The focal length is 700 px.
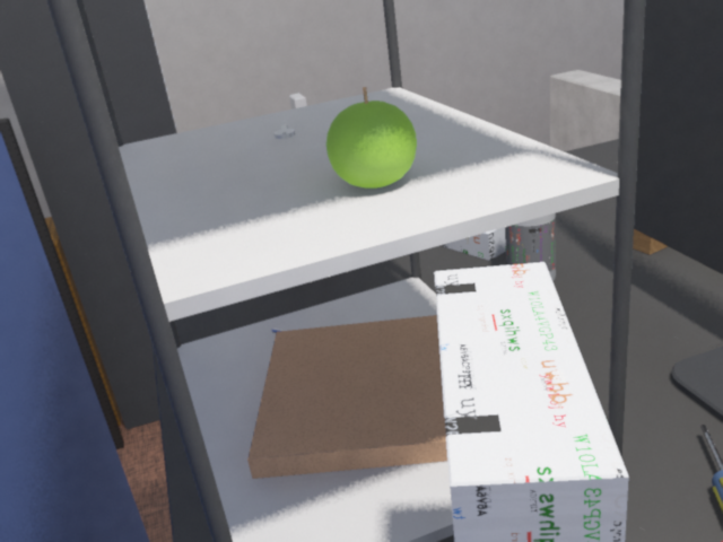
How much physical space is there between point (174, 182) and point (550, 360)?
13.72 inches

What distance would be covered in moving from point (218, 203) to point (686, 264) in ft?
1.89

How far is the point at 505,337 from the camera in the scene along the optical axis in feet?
1.03

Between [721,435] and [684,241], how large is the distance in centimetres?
20.1

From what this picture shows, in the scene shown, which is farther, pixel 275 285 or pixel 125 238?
pixel 275 285

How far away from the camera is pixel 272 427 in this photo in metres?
0.58

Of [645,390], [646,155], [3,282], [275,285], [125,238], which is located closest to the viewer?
[125,238]

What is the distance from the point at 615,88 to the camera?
1.83 meters

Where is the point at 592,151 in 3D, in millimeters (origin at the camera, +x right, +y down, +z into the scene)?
(394, -203, 1192)

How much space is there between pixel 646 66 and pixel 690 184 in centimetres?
12.1

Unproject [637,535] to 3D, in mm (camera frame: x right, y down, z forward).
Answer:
(190, 182, 480)

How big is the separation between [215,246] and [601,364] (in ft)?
1.34

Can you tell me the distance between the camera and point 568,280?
807 millimetres

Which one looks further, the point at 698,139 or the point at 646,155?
the point at 646,155

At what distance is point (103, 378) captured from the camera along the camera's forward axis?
7.117 feet

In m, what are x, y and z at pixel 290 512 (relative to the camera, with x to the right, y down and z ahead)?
(-0.053, 0.182, 0.526)

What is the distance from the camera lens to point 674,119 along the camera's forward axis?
64.5 centimetres

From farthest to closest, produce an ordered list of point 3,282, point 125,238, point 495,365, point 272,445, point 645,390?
1. point 3,282
2. point 645,390
3. point 272,445
4. point 125,238
5. point 495,365

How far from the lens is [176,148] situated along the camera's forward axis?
2.063 feet

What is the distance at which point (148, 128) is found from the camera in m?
1.89

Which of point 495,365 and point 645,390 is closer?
point 495,365

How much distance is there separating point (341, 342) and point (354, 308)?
10.5cm

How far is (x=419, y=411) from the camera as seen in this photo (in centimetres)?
57.8
